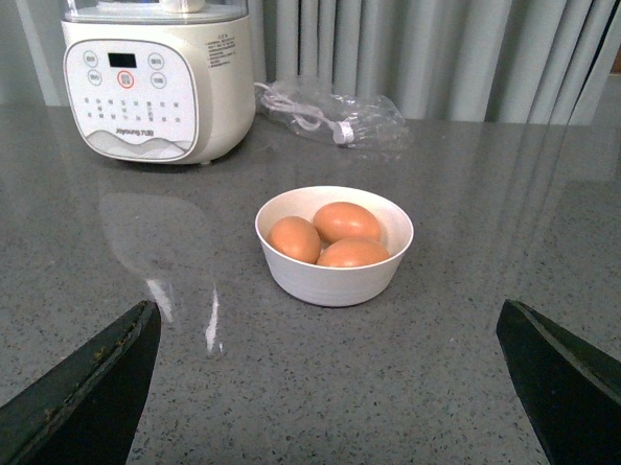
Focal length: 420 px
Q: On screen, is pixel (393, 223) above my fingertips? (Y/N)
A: Y
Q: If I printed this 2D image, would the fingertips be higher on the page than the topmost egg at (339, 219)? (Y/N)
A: N
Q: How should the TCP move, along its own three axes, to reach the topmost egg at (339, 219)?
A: right: 3.3cm, down: 9.9cm, forward: 21.5cm
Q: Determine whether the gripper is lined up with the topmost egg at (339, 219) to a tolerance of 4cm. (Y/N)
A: N
